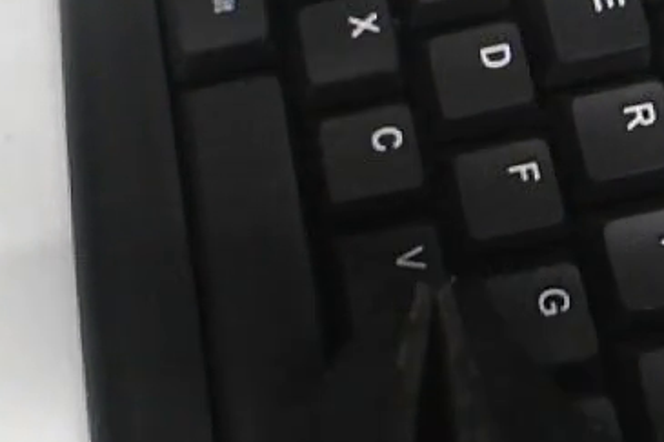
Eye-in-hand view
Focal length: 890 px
1. How far to go forward till I'm level with the keyboard near (568, 13)?
approximately 3.5 cm
2. Homework: in the wrist camera image, how far above or below the gripper axis is the keyboard near (568, 13)?
up by 4.4 cm
3. Please say whether the keyboard near (568, 13) lies to the right of the robot's hand.
yep
